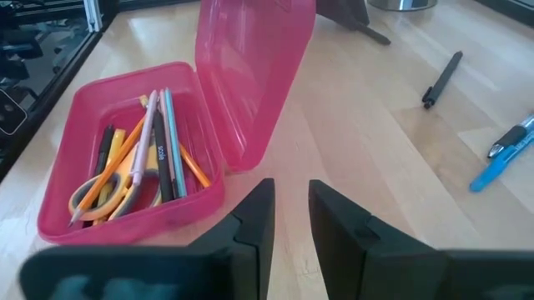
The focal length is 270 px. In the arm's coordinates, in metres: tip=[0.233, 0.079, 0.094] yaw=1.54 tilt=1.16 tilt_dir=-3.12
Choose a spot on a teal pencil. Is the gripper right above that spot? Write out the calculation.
Teal pencil: at (173, 137)
Going straight down, the gripper lands at: (301, 290)
Gap right in the image ≈ -0.115 m
Gap up in the image ≈ 0.143 m
Image right, in the arm's axes = (cos(yaw), sin(yaw)) = (cos(1.54), sin(1.54)) = (0.031, 1.000)
Image up, in the arm's axes = (-sin(yaw), cos(yaw)) = (-1.000, 0.031)
Move = gap right · image right + gap up · image up = -0.115 · (0.031, 1.000) + 0.143 · (-1.000, 0.031) = (-0.147, -0.111) m
New position = tip + move = (0.233, 0.079) + (-0.147, -0.111) = (0.086, -0.032) m
Length of the move = √((-0.147)² + (-0.111)²) = 0.184 m
Lined up (within 0.02 m)? 0.184 ≥ 0.02, so no
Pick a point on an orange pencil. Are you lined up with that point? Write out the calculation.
Orange pencil: at (193, 167)
Going straight down, the gripper lands at: (301, 290)
Gap right in the image ≈ -0.091 m
Gap up in the image ≈ 0.108 m
Image right, in the arm's axes = (cos(yaw), sin(yaw)) = (cos(1.54), sin(1.54)) = (0.031, 1.000)
Image up, in the arm's axes = (-sin(yaw), cos(yaw)) = (-1.000, 0.031)
Move = gap right · image right + gap up · image up = -0.091 · (0.031, 1.000) + 0.108 · (-1.000, 0.031) = (-0.111, -0.088) m
New position = tip + move = (0.233, 0.079) + (-0.111, -0.088) = (0.122, -0.009) m
Length of the move = √((-0.111)² + (-0.088)²) = 0.142 m
Lined up (within 0.02 m)? 0.142 ≥ 0.02, so no
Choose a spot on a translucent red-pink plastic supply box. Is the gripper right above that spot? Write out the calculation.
Translucent red-pink plastic supply box: at (125, 150)
Going straight down, the gripper lands at: (301, 290)
Gap right in the image ≈ -0.157 m
Gap up in the image ≈ 0.122 m
Image right, in the arm's axes = (cos(yaw), sin(yaw)) = (cos(1.54), sin(1.54)) = (0.031, 1.000)
Image up, in the arm's axes = (-sin(yaw), cos(yaw)) = (-1.000, 0.031)
Move = gap right · image right + gap up · image up = -0.157 · (0.031, 1.000) + 0.122 · (-1.000, 0.031) = (-0.127, -0.153) m
New position = tip + move = (0.233, 0.079) + (-0.127, -0.153) = (0.106, -0.074) m
Length of the move = √((-0.127)² + (-0.153)²) = 0.199 m
Lined up (within 0.02 m)? 0.199 ≥ 0.02, so no
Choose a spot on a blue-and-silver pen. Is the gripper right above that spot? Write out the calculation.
Blue-and-silver pen: at (501, 154)
Going straight down, the gripper lands at: (301, 290)
Gap right in the image ≈ 0.187 m
Gap up in the image ≈ 0.106 m
Image right, in the arm's axes = (cos(yaw), sin(yaw)) = (cos(1.54), sin(1.54)) = (0.031, 1.000)
Image up, in the arm's axes = (-sin(yaw), cos(yaw)) = (-1.000, 0.031)
Move = gap right · image right + gap up · image up = 0.187 · (0.031, 1.000) + 0.106 · (-1.000, 0.031) = (-0.100, 0.190) m
New position = tip + move = (0.233, 0.079) + (-0.100, 0.190) = (0.133, 0.269) m
Length of the move = √((-0.100)² + 0.190²) = 0.215 m
Lined up (within 0.02 m)? 0.215 ≥ 0.02, so no
